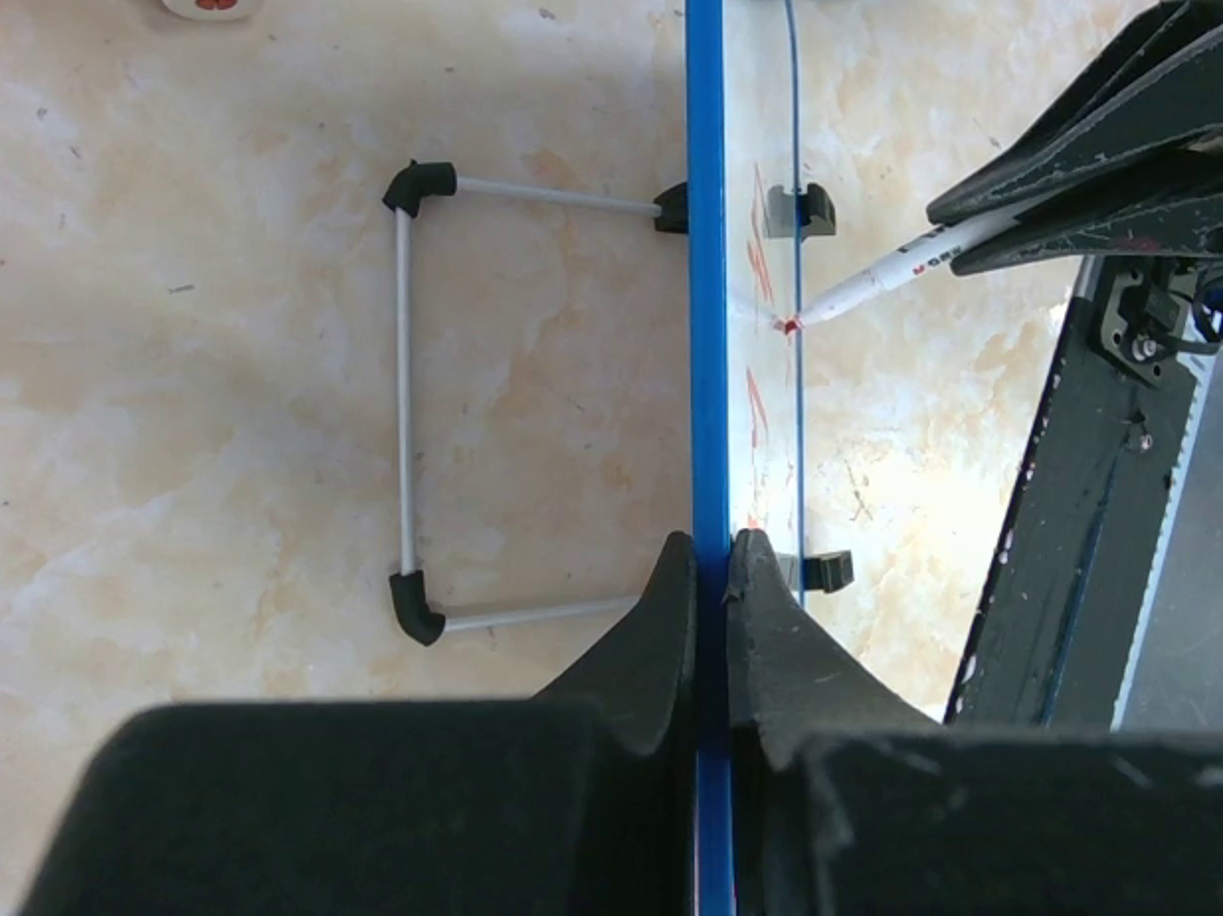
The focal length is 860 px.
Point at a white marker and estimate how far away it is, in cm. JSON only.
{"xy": [931, 252], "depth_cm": 24.6}
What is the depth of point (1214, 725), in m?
0.528
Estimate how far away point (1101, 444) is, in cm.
47.3
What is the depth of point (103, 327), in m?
0.242
